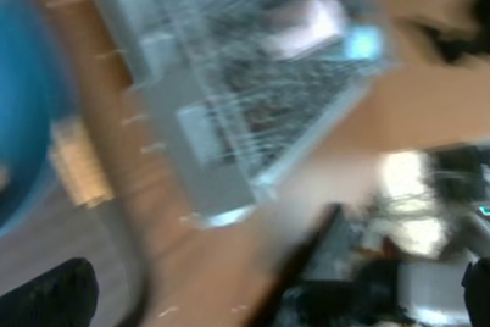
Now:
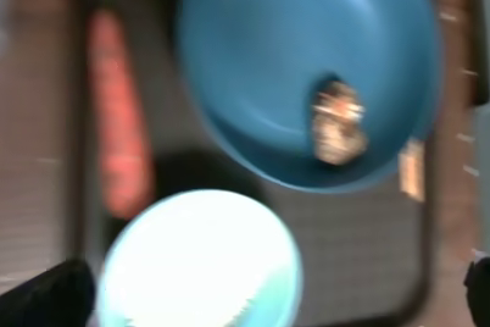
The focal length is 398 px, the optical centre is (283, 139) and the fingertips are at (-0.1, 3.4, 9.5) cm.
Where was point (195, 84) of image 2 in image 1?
out of view
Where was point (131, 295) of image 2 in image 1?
out of view
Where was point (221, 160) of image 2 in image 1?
out of view
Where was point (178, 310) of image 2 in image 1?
out of view
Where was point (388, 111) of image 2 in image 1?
[20, 127]
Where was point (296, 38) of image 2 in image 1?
out of view
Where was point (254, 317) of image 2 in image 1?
out of view
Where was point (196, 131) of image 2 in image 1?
out of view
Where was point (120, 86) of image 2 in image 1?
out of view
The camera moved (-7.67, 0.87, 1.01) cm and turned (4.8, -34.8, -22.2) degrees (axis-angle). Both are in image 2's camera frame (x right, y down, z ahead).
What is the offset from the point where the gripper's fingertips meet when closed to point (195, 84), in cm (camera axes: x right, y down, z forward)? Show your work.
Same point in image 1: out of view, so can't triangulate
Depth by eye: about 26.5 cm
Right of the camera = (x - centre x) * depth / focal length = (195 - 283) * 26.5 / 398 = -5.9 cm
Down from the camera = (y - centre y) * depth / focal length = (84 - 139) * 26.5 / 398 = -3.7 cm
From the fingertips = (right, down, depth) - fingertips = (-5.9, -3.7, 26.5) - (-0.1, 3.4, 9.5) = (-5.8, -7.1, 17.0) cm
Is that point where the fingertips would close? no
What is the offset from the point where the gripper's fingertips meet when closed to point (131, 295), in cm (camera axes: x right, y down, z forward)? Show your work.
Same point in image 1: out of view, so can't triangulate
Depth by eye: about 25.2 cm
Right of the camera: about -9.8 cm
Down from the camera: about 10.0 cm
From the fingertips = (right, down, depth) - fingertips = (-9.8, 10.0, 25.2) - (-0.1, 3.4, 9.5) = (-9.7, 6.6, 15.7) cm
Is that point where the fingertips would close? no
